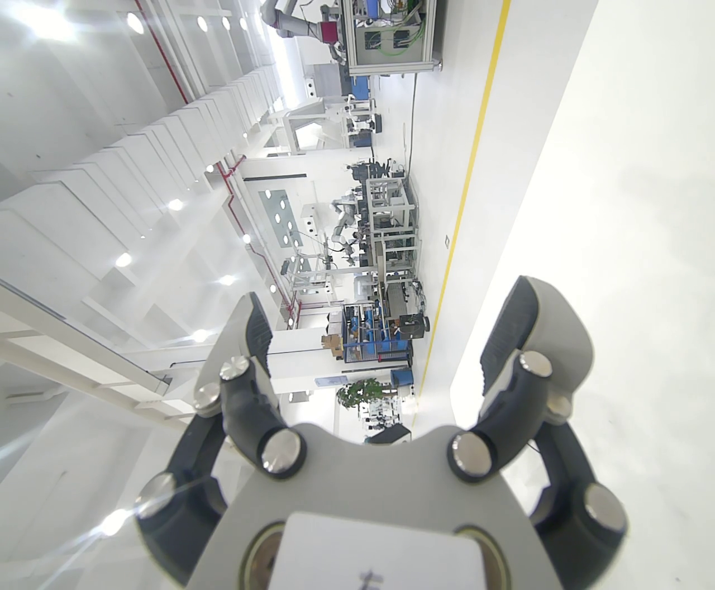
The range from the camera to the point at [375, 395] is 601.7 cm.
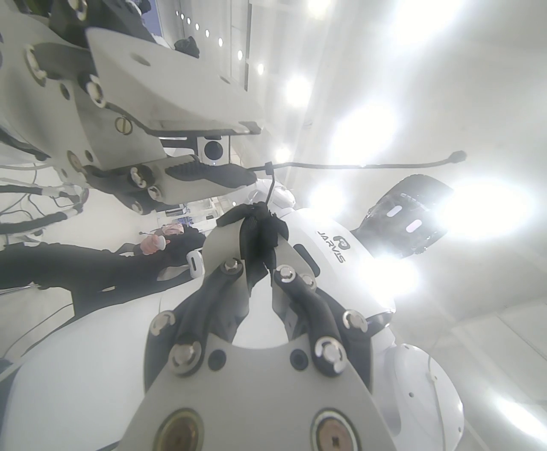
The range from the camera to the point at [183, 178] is 9.4 cm.
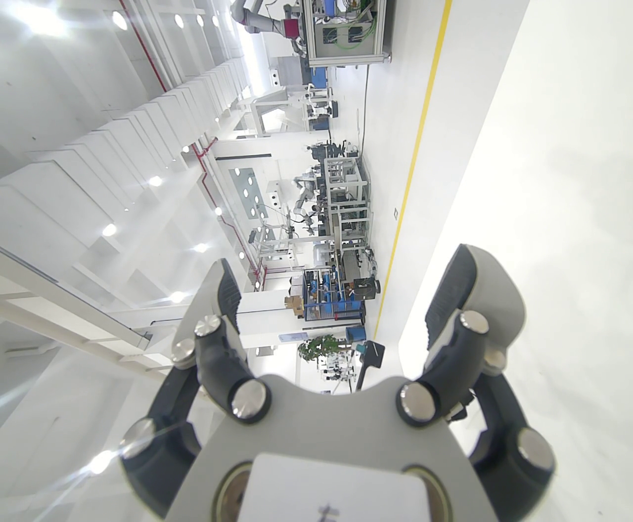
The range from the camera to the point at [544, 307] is 23.9 cm.
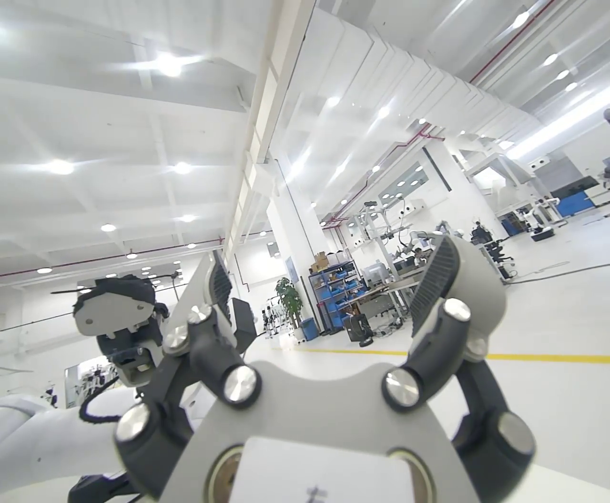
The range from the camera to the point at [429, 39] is 467.0 cm.
